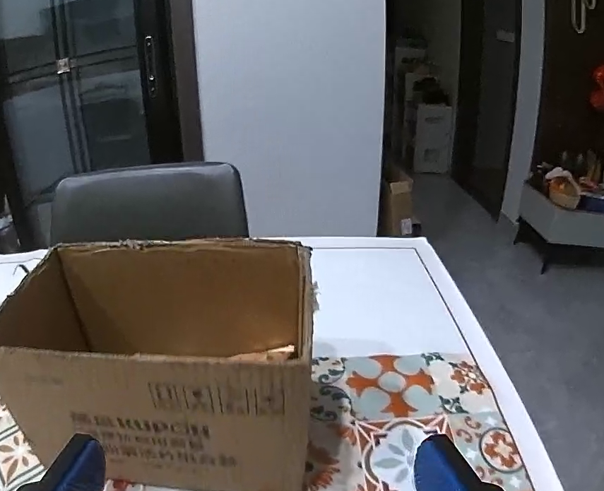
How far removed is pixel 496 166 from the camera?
276.7cm

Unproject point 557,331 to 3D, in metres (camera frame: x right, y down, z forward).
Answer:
(1.133, 0.330, 1.657)

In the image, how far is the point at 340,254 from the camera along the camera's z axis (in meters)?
0.67

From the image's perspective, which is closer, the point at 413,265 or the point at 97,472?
the point at 97,472

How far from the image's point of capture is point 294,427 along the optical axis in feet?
0.83

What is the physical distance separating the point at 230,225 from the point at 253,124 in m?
0.73

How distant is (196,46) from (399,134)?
266.0 cm

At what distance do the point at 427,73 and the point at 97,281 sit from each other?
12.363 ft

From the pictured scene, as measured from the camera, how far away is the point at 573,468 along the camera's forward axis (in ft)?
3.39

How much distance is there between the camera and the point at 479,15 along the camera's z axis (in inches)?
110.39

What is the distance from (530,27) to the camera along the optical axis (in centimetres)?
204.6

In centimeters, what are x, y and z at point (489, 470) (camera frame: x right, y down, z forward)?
(17.0, 18.7, 31.8)

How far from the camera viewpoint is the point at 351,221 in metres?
1.55

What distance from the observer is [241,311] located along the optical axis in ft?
1.26

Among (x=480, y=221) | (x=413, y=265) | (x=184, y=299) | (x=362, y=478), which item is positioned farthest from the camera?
(x=480, y=221)

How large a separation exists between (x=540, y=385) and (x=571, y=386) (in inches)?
5.60

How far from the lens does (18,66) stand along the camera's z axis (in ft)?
4.20

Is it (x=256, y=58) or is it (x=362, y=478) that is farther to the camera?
(x=256, y=58)

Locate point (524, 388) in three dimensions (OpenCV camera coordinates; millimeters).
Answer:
(815, 477, 1362)

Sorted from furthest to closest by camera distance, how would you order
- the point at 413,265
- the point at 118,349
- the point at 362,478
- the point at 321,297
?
1. the point at 413,265
2. the point at 321,297
3. the point at 118,349
4. the point at 362,478

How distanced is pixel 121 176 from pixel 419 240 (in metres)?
0.53

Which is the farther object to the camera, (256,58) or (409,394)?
(256,58)

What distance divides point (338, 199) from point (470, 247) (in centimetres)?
116.8
